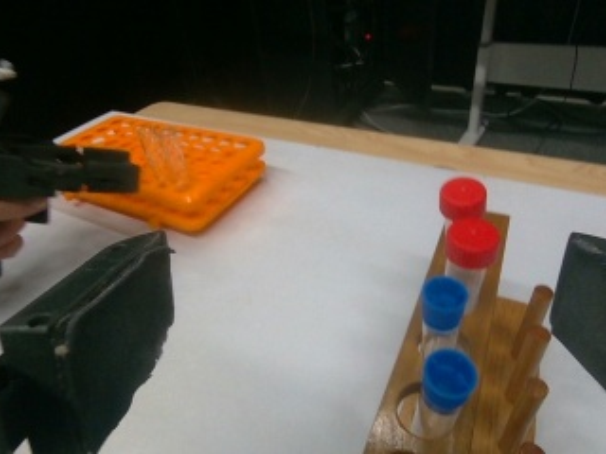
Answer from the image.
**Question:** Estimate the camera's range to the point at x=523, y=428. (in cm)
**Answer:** 18.0

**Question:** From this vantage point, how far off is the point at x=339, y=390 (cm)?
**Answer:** 25.7

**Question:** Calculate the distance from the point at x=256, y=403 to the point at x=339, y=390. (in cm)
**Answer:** 5.3

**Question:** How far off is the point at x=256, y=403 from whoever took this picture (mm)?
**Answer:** 257

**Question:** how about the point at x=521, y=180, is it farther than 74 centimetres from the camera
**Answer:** no

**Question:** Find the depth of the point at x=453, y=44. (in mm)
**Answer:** 1952

